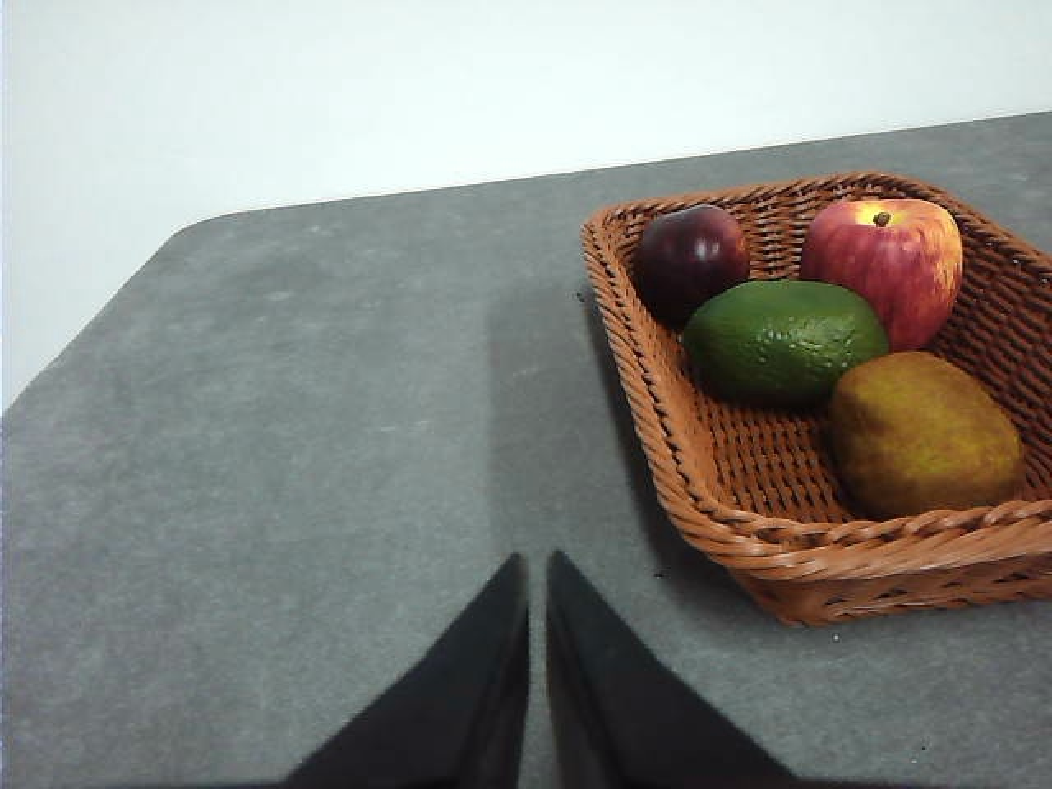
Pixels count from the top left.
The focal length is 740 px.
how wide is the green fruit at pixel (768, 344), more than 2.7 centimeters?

yep

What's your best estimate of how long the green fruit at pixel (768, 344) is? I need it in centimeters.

8.3 centimeters

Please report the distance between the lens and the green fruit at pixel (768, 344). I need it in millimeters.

307 millimeters

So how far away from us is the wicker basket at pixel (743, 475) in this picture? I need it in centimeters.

30.0 centimeters

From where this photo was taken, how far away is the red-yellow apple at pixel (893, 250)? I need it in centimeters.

32.6 centimeters

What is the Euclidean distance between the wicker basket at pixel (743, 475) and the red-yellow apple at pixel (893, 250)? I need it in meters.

0.122 meters

